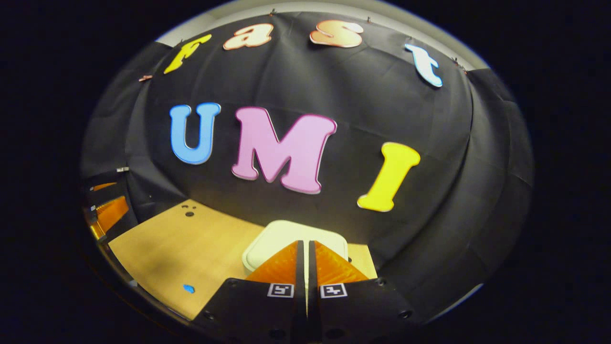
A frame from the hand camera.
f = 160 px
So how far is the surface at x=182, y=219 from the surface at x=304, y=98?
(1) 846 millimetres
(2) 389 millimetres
(1)
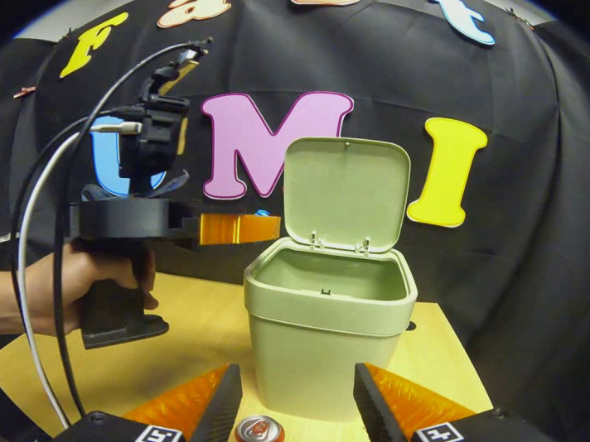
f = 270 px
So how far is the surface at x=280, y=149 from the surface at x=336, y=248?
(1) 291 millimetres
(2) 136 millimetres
(1)
